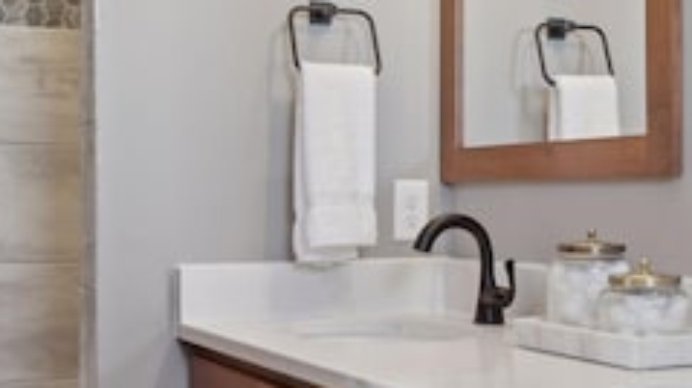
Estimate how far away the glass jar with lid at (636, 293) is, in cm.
164.4
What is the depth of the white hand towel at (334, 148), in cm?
224.4
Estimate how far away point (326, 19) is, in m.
2.33
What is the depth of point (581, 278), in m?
1.79
